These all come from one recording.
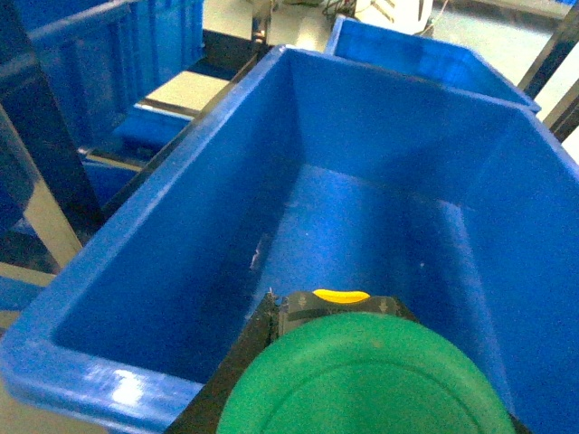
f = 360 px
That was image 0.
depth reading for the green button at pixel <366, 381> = 61 mm.
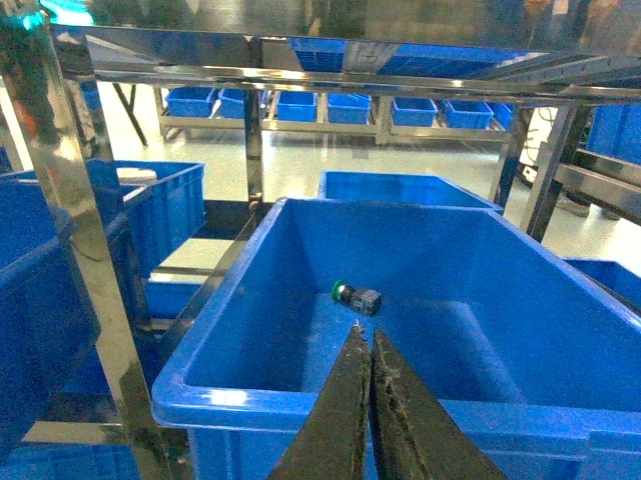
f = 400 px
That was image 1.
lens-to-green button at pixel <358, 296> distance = 644 mm.
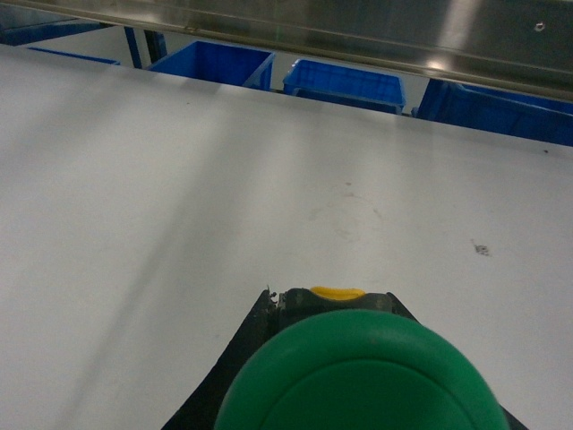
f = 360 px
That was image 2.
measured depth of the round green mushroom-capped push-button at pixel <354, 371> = 62 mm.
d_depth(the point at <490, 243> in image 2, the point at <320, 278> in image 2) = 55 mm.
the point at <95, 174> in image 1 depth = 285 mm.
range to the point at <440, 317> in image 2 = 318 mm.
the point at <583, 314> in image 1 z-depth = 383 mm.
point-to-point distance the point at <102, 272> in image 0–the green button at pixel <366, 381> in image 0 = 150 mm.
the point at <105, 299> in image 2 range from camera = 296 mm.
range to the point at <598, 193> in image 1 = 853 mm.
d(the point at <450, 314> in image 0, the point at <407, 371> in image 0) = 398 mm.
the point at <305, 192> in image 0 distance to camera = 535 mm.
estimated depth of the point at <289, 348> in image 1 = 559 mm.
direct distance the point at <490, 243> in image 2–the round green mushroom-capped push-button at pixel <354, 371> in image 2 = 384 mm.
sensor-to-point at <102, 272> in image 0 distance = 170 mm.
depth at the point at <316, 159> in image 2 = 455 mm.
